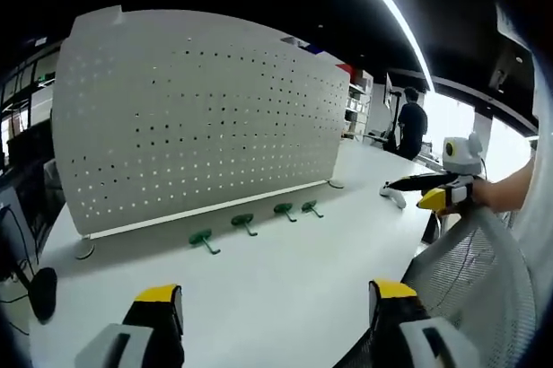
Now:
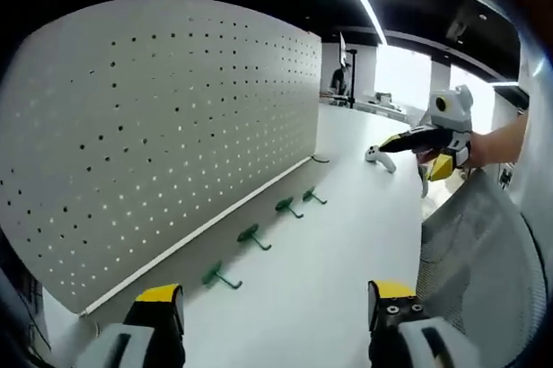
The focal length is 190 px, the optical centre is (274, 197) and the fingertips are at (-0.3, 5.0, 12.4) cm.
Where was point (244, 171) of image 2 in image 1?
[256, 173]
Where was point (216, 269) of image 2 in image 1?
[204, 235]
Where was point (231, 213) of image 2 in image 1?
[236, 205]
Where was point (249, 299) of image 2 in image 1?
[224, 267]
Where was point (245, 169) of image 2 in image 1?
[257, 171]
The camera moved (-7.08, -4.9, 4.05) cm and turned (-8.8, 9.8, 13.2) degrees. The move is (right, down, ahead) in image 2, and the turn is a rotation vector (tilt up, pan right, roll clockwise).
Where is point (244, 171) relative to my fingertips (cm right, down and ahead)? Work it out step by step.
Match in image 1: (256, 173)
Lens distortion: small
Corrected for the turn = (256, 173) rotated by (8.8, -9.8, -13.2) degrees = (213, 150)
Disparity in x = 213 - 244 = -31 px
Pixels from centre = 213 - 274 = -61 px
Depth = (focal length * move right - pixels from centre * move ahead) / disparity = (190 * (-7.08) - (-61) * 4.05) / (-31) = (-1345.2 - (-247.05)) / (-31) = -1098.15 / (-31) = 35.4 cm
Right of the camera = (x - centre x) * depth / focal length = (244 - 274) * 35.4 / 190 = -5.6 cm
Down from the camera = (y - centre y) * depth / focal length = (171 - 197) * 35.4 / 190 = -4.8 cm
Offset = (right, down, depth) - fingertips = (-5.6, -4.8, 35.4) - (-0.3, 5.0, 12.4) = (-5.3, -9.8, 23.0) cm
Would the fingertips close on that exact spot? no
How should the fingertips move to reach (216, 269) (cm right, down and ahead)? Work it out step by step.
Match in image 1: (204, 235)
Lens distortion: small
Corrected for the turn = (204, 235) rotated by (8.8, -9.8, -13.2) degrees = (175, 227)
Disparity in y = 227 - 269 = -42 px
Pixels from centre = 227 - 197 = 30 px
Depth = (focal length * move down - pixels from centre * move ahead) / disparity = (190 * (-4.9) - 30 * 4.05) / (-42) = (-931 - 121.5) / (-42) = -1052.5 / (-42) = 25.1 cm
Right of the camera ~ -8.3 cm
Down from the camera ~ 10.3 cm
Offset = (right, down, depth) - fingertips = (-8.3, 10.3, 25.1) - (-0.3, 5.0, 12.4) = (-8.0, 5.3, 12.7) cm
Would the fingertips close on that exact spot? no
